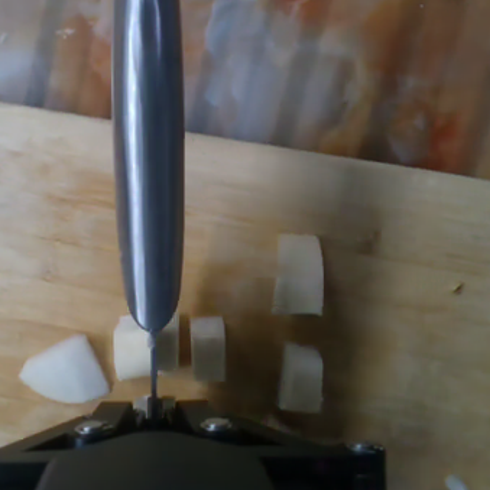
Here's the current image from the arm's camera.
The small slice at <298, 286> has a width of 0.7 inches.
Judging by eye, the small slice at <298, 286> is 10.4 inches from the camera.
The physical width of the white radish at <61, 373> comes out to 1.3 inches.
Judging by eye, the white radish at <61, 373> is 12.1 inches from the camera.
